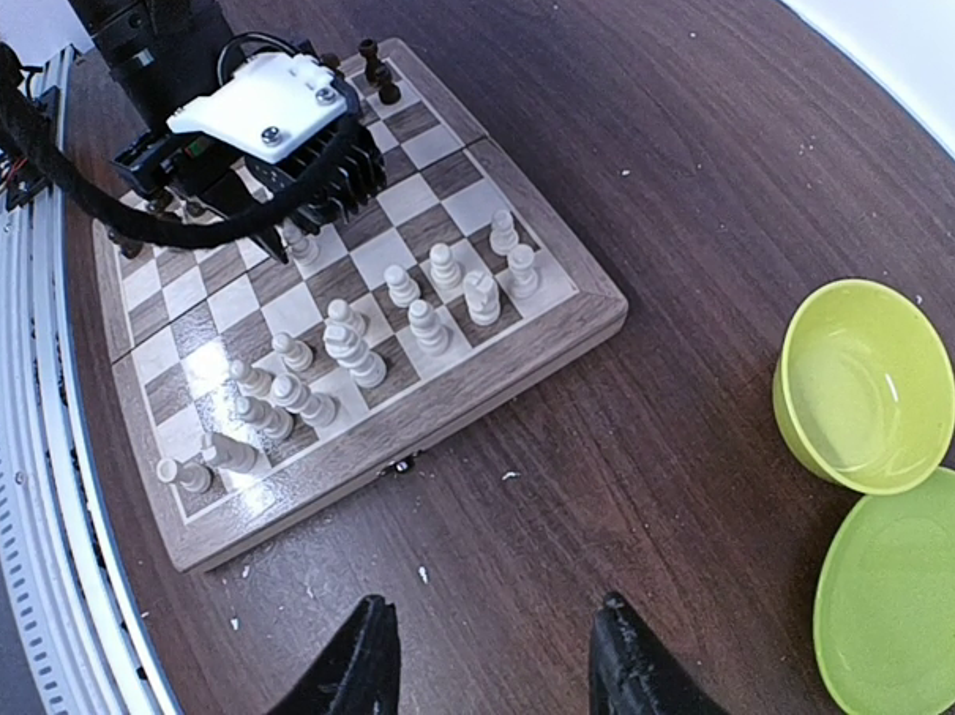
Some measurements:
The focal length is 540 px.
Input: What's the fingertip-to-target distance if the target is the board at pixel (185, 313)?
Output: 28.7 centimeters
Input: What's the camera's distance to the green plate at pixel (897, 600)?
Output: 21.2 centimeters
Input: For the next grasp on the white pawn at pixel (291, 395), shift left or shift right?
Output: left
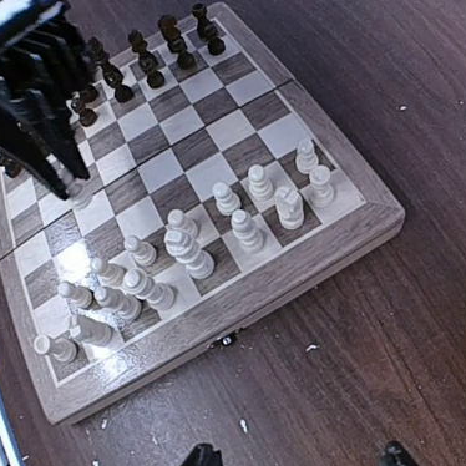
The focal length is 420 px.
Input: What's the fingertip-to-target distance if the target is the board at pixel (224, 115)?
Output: 27.5 centimeters
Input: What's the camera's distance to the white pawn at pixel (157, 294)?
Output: 26.3 centimeters
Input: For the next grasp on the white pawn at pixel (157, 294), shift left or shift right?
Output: left
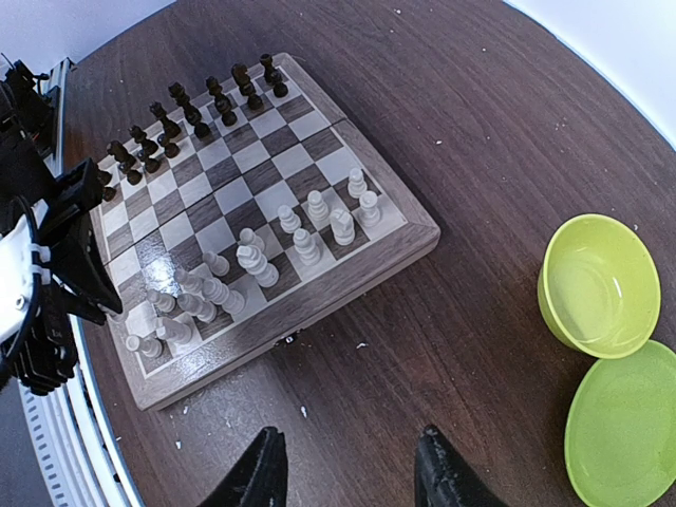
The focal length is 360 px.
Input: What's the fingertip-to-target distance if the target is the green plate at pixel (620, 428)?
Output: 27.8 centimeters
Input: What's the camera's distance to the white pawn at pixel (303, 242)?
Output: 25.9 centimeters
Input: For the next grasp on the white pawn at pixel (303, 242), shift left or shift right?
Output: left
